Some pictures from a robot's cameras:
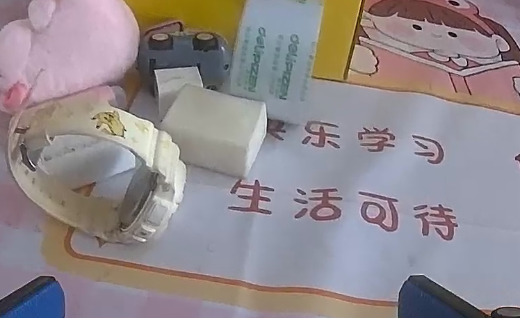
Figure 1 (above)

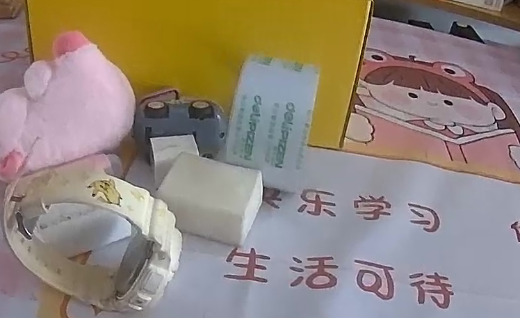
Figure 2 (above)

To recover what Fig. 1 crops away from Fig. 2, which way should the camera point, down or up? Up.
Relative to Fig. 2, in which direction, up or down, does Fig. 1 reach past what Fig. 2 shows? Down.
